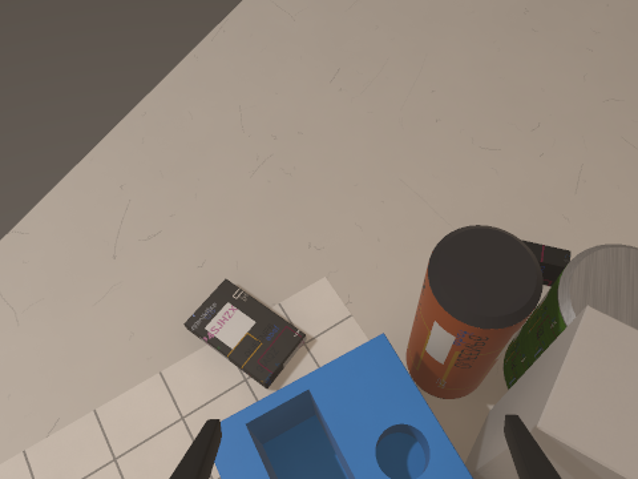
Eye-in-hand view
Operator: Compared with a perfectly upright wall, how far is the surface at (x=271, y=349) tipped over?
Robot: 90°
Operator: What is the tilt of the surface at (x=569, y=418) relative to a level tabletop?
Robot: 0°
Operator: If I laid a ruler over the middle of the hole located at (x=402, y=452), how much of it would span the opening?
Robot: 2.7 cm
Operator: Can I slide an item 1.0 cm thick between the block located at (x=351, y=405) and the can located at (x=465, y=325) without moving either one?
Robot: yes
